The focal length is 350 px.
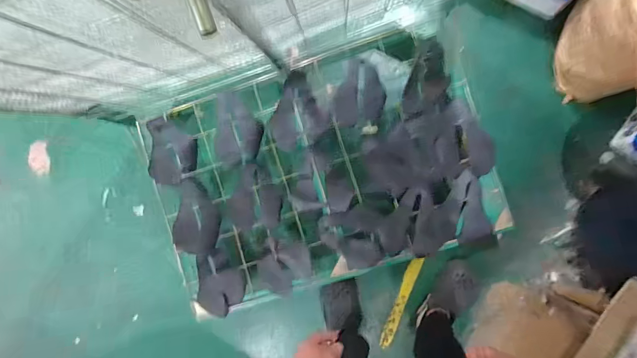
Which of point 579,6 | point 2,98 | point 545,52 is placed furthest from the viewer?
point 545,52

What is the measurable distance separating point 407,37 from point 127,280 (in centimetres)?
199.3

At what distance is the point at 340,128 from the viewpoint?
107.2 cm

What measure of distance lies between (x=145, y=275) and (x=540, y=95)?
7.185 ft

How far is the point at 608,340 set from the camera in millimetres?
783

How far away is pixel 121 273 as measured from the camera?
6.770ft

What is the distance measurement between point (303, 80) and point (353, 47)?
0.179m

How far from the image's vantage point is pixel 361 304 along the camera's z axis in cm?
123.1

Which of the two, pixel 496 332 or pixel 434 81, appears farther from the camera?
pixel 496 332

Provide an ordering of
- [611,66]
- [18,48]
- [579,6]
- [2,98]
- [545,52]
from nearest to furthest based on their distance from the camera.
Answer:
[18,48] → [2,98] → [611,66] → [579,6] → [545,52]

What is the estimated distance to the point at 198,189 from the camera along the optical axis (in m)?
1.132

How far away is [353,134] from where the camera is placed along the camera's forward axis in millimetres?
1076

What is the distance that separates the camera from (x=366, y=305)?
1225mm

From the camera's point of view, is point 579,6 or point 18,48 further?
point 579,6

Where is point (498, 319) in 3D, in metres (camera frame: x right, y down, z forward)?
(0.603, 0.469, 1.174)

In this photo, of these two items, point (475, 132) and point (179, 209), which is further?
point (179, 209)

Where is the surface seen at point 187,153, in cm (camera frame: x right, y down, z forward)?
(-41.5, -8.2, 113.3)

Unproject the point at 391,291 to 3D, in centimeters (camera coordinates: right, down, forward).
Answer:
(25.0, 38.5, 120.9)

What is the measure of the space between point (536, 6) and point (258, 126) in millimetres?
955

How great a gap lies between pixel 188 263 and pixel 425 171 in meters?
0.782

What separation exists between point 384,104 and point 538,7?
58.4 centimetres

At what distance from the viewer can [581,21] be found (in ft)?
3.306

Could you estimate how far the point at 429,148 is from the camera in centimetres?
104.4
